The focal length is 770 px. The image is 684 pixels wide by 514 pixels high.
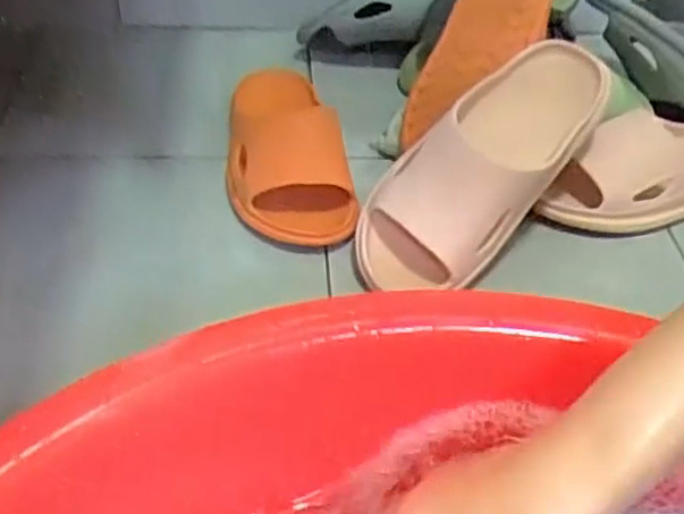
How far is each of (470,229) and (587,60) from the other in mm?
218

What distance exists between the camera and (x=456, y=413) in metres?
0.37

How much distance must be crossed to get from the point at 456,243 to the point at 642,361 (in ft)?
0.93

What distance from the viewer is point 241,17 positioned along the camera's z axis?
91.2cm

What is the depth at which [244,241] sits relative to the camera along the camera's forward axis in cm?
64.0

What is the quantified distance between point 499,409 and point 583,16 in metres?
0.61

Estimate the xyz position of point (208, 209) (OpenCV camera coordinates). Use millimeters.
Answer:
(-113, -40, 653)

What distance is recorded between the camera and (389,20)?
817mm

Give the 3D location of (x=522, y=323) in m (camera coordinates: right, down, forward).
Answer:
(0.084, 0.031, 0.360)

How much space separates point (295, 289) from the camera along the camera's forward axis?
24.60 inches

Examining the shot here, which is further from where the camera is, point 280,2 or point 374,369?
point 280,2

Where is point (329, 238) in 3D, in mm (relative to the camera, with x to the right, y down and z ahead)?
(-10, -15, 630)

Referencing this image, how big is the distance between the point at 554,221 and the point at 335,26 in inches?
13.08

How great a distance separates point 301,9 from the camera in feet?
3.12

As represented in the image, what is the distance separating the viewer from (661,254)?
2.151ft

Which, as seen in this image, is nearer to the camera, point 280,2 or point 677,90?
point 677,90

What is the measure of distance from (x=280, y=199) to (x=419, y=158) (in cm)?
13.4

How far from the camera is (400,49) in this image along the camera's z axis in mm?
870

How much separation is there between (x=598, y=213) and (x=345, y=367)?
38.6 cm

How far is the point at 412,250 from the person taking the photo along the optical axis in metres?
0.59

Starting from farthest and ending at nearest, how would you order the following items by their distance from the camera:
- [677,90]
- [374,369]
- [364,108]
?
[364,108] > [677,90] > [374,369]

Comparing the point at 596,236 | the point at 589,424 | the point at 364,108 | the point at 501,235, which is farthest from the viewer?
the point at 364,108

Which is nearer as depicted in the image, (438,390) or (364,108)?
(438,390)
